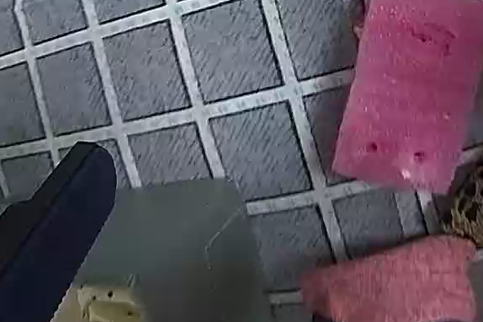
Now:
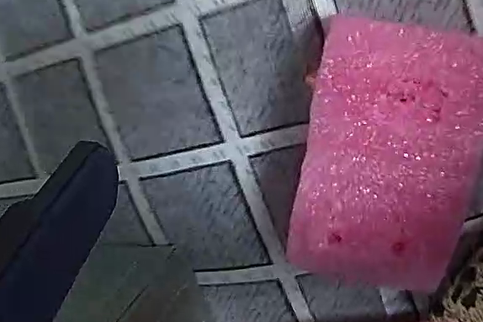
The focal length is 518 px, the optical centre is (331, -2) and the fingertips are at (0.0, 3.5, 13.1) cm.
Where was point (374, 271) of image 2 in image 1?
[400, 174]
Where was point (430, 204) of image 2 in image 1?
[440, 126]
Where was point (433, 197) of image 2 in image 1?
[443, 121]
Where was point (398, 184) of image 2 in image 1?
[419, 105]
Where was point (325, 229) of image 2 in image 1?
[365, 139]
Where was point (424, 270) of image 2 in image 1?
[437, 176]
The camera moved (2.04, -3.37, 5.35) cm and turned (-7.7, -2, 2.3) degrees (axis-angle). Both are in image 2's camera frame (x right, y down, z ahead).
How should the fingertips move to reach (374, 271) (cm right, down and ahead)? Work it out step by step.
In image 1: (400, 174)
Lens distortion: too large to triangulate
Depth ~ 12.2 cm
Right of the camera ~ 1.1 cm
Down from the camera ~ 7.1 cm
Offset = (right, down, depth) - fingertips = (1.1, 7.1, 12.2) - (0.0, 3.5, 13.1) = (1.1, 3.6, -0.9) cm
Would closing now pinch that exact spot? no
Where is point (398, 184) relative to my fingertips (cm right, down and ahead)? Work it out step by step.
In image 1: (419, 105)
Lens distortion: large, but it mostly cancels out here
Without the rotation = (419, 105) rotated by (7.7, 2, -2.3) degrees = (439, 31)
Disparity in y = 31 - 184 = -153 px
Pixels from centre = 31 - (-2) = 33 px
Depth = (focal length * move down - pixels from centre * move ahead) / disparity = (518 * (-3.37) - 33 * 5.35) / (-153) = (-1745.66 - 176.55) / (-153) = -1922.21 / (-153) = 12.6 cm
Right of the camera ~ 1.7 cm
Down from the camera ~ 4.8 cm
Offset = (right, down, depth) - fingertips = (1.7, 4.8, 12.6) - (0.0, 3.5, 13.1) = (1.7, 1.3, -0.5) cm
Would closing now pinch that exact spot? maybe
